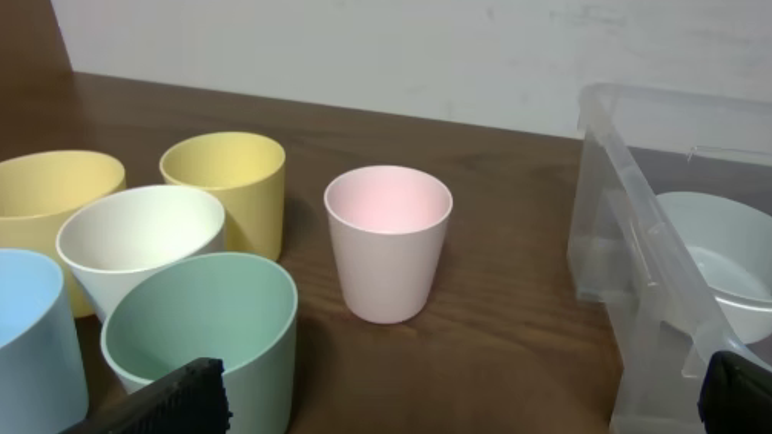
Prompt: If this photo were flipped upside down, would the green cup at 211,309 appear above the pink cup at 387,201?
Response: yes

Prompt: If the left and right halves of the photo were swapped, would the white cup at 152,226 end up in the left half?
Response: no

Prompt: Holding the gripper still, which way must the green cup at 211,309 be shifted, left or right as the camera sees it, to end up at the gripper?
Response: right

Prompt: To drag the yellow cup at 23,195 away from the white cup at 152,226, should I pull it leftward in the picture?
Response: yes

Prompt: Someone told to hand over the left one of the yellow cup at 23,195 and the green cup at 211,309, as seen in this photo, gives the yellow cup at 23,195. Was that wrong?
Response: no

